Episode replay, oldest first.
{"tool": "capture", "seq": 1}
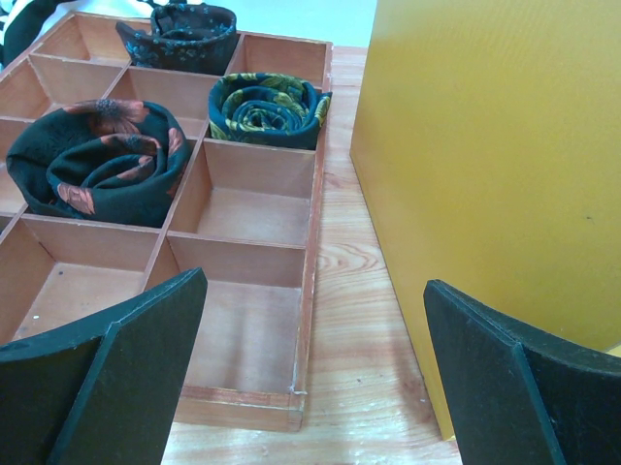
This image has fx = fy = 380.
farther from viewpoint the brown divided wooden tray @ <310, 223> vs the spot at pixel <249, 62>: The spot at pixel <249, 62>
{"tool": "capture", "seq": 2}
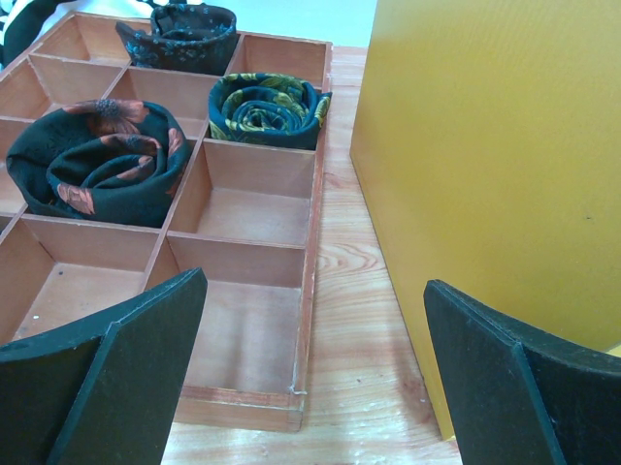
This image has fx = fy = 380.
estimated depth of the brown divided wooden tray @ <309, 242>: 8.7 inches
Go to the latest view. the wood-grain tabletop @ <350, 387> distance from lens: 8.6 inches
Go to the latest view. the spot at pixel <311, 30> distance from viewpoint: 18.8 inches
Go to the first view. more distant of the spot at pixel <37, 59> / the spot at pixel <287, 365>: The spot at pixel <37, 59>
